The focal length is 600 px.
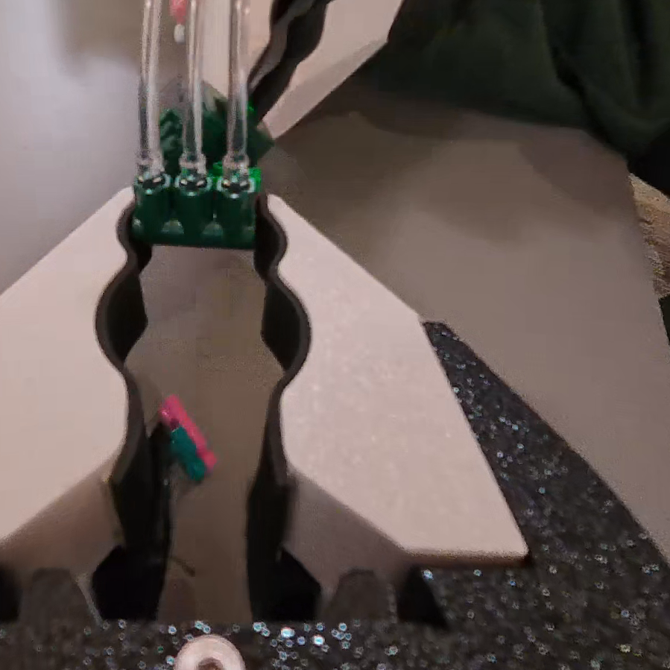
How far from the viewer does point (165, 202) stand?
10.7 cm

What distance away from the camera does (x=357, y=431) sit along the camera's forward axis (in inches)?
3.18

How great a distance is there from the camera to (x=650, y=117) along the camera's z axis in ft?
1.15

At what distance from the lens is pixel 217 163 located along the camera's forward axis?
12.1cm

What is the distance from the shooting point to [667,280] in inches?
13.64

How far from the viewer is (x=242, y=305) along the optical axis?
0.20m
